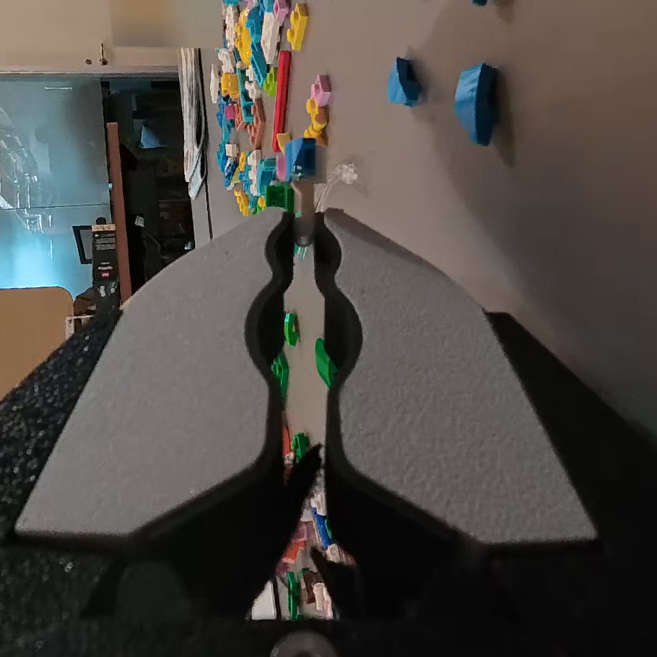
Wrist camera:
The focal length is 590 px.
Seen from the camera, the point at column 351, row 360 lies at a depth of 0.091 m.
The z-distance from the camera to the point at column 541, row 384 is 0.086 m.
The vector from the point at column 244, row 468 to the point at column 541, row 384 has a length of 0.043 m.
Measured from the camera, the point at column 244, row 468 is 0.072 m away.
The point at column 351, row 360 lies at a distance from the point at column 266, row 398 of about 0.016 m.
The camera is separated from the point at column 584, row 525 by 0.070 m.
